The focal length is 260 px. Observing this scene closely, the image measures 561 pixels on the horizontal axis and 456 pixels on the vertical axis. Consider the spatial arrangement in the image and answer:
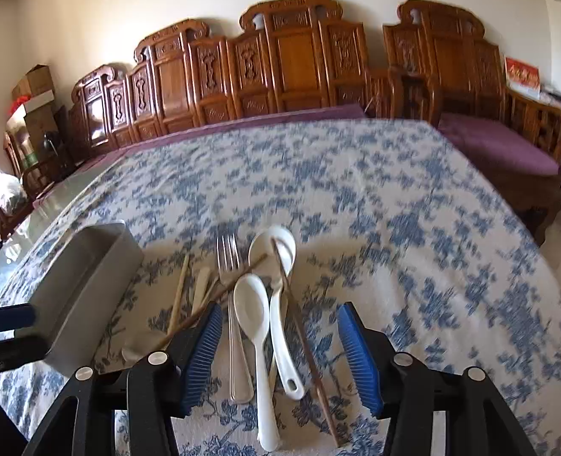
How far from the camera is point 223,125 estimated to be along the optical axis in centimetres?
122.2

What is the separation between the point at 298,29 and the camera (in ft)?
3.408

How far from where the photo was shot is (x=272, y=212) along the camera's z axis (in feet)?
1.178

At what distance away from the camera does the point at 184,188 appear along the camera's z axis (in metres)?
0.469

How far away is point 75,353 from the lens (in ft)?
0.596

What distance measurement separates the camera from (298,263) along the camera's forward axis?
0.276 meters

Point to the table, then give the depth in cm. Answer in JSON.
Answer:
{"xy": [409, 220], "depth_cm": 30.2}

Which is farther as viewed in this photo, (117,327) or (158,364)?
(117,327)

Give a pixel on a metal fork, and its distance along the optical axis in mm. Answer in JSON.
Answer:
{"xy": [231, 292], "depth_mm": 258}

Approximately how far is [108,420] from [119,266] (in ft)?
0.865

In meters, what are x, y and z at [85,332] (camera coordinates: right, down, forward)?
(-0.206, 0.106, 0.202)

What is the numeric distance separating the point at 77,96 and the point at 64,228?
5.542 feet

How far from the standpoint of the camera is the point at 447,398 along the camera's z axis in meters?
0.055

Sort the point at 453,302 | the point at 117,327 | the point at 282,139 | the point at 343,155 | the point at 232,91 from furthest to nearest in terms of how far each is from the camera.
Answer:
the point at 232,91, the point at 282,139, the point at 343,155, the point at 117,327, the point at 453,302

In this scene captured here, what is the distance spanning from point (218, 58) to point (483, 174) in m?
1.342

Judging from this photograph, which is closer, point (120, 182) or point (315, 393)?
point (315, 393)

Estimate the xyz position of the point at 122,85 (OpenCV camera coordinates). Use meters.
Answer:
(-1.032, -0.953, 1.303)

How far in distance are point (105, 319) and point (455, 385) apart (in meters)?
0.317

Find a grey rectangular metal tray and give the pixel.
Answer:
[82, 284]

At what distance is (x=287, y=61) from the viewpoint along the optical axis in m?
1.131
